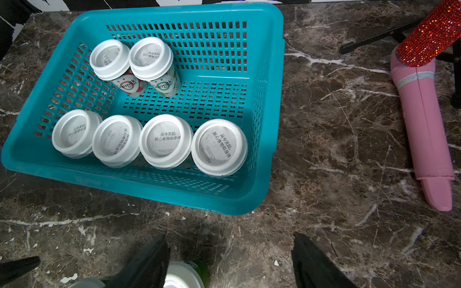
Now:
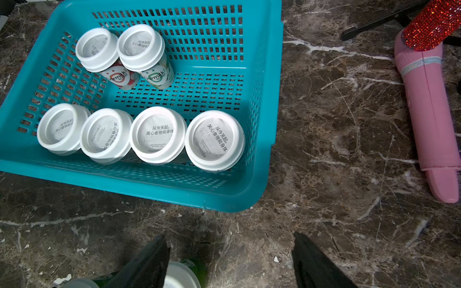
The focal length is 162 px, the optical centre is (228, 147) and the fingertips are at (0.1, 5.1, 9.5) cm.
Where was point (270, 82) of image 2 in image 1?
[272, 93]
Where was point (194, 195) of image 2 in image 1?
[198, 198]
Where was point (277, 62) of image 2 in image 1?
[279, 74]
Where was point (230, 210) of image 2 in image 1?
[233, 213]
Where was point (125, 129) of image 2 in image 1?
[134, 135]
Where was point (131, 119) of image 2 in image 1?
[141, 125]
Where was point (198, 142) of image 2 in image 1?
[203, 148]
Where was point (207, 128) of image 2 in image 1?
[212, 135]
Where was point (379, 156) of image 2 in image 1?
[376, 165]
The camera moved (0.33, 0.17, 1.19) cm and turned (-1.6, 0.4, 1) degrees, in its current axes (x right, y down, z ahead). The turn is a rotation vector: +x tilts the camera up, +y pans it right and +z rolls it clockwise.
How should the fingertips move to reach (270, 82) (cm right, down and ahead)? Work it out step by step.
Match in image 1: (272, 93)
Lens distortion: small
With the camera's turn undone = (272, 93) rotated by (1.6, -0.4, -1) degrees = (270, 87)
Disparity in y = 87 - 82 = 5 px, too small to triangulate
Depth by eye: about 16.9 cm
Right of the camera: about 4.5 cm
Down from the camera: about -6.3 cm
From the fingertips = (right, down, depth) - fingertips = (4.5, -6.3, 16.9) - (0.1, 5.1, 9.5) = (4.4, -11.4, 7.4) cm
Between the fingers? no
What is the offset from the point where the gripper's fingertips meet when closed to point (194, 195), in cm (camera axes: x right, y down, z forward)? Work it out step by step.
Match in image 1: (198, 198)
Lens distortion: small
With the camera's turn undone = (198, 198) rotated by (1.6, -0.4, -1) degrees = (198, 194)
Disparity in x = 198 - 194 = 4 px, too small to triangulate
Depth by eye: about 15.0 cm
Right of the camera: about -3.1 cm
Down from the camera: about 4.1 cm
From the fingertips = (right, down, depth) - fingertips = (-3.1, 4.1, 15.0) - (0.1, 5.1, 9.5) = (-3.2, -1.0, 5.5) cm
Between the fingers? no
